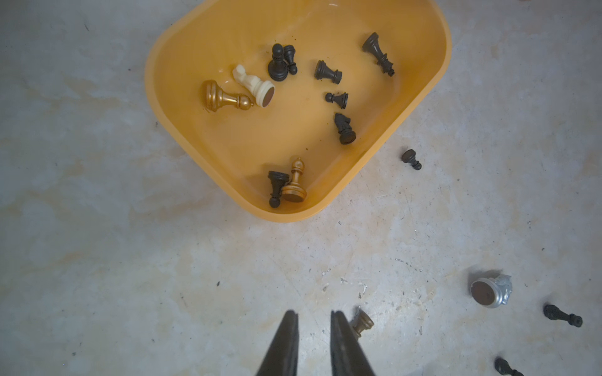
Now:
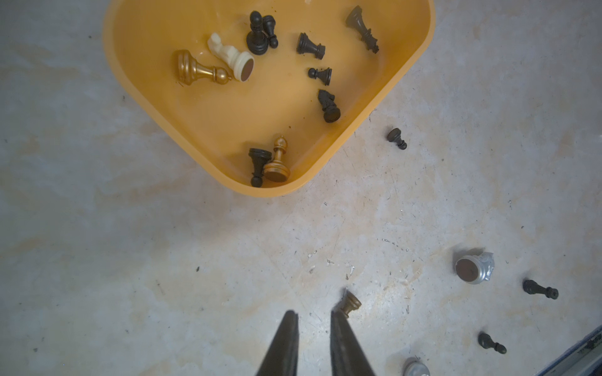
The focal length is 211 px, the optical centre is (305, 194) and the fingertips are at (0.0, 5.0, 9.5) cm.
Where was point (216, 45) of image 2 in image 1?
[240, 75]
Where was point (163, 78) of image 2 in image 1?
[192, 106]
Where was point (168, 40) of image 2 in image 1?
[198, 72]
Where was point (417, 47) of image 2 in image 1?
[434, 74]
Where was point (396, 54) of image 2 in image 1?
[412, 80]
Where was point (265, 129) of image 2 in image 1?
[283, 151]
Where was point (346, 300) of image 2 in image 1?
[359, 319]
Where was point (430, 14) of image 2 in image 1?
[446, 42]
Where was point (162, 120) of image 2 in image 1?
[188, 146]
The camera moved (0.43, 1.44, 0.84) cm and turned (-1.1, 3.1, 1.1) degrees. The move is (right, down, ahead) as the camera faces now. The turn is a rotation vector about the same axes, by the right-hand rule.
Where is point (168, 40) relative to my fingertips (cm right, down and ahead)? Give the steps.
In image 1: (198, 72)
Lens distortion: small
Without the rotation = (198, 72) rotated by (1.1, -3.1, -1.1) degrees = (179, 65)
Disparity in y = 65 − 40 = 25 px
Pixels from centre = 65 − 194 = -129 px
Depth = (focal length × move down − pixels from centre × move ahead) / disparity = (211 × 1.44 − (-129) × 0.84) / 25 = (303.84 − (-108.36)) / 25 = 412.2 / 25 = 16.5 cm
Right of the camera ≈ -10.8 cm
Down from the camera ≈ -11.3 cm
Offset = (right, down, depth) − fingertips = (-10.8, -11.3, 16.5) − (0.0, 5.0, 9.5) = (-10.8, -16.3, 7.0) cm
Between the fingers? no
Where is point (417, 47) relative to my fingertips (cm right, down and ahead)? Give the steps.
In image 1: (434, 74)
Lens distortion: small, but non-square pixels can throw off triangulation
Depth by eye ≈ 18.7 cm
Right of the camera ≈ 9.9 cm
Down from the camera ≈ -12.3 cm
Offset = (right, down, depth) − fingertips = (9.9, -12.3, 18.7) − (0.0, 5.0, 9.5) = (9.9, -17.3, 9.2) cm
Between the fingers? no
